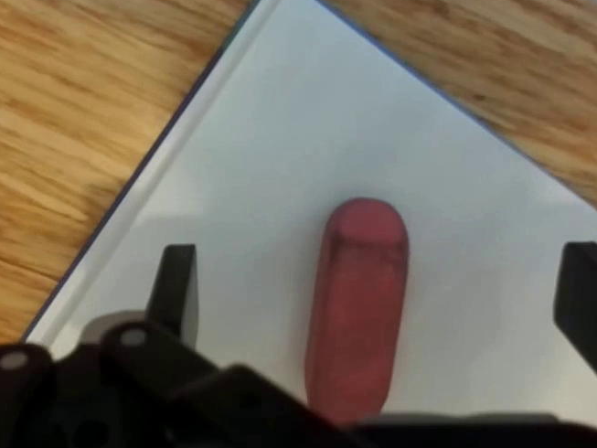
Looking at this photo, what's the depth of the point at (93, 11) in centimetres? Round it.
Roughly 18 cm.

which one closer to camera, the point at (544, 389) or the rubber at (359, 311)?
The rubber at (359, 311), it seems.

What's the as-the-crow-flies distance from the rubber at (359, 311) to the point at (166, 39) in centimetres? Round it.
roughly 9 cm

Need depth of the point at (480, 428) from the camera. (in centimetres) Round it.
About 10 cm from the camera.

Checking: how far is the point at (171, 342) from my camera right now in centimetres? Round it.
Somewhere near 11 cm.

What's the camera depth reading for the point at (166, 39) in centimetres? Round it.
That's 19 cm.

